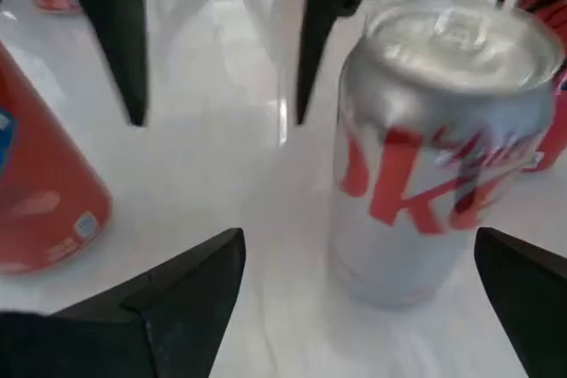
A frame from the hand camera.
**To tow the red aluminium strawberry soda can near <52, 196> closer to the centre of the photo, which side of it should the rope be tied to, right or left?**
right

**Would cropping away the right half of this picture keep the silver Diet Coke can near <460, 146> in view?**
no

**Suppose a toss meant for the red aluminium strawberry soda can near <52, 196> hit the silver Diet Coke can near <460, 146> instead. Did it go wide to the right or left of the target, as seen by the camera?**
right

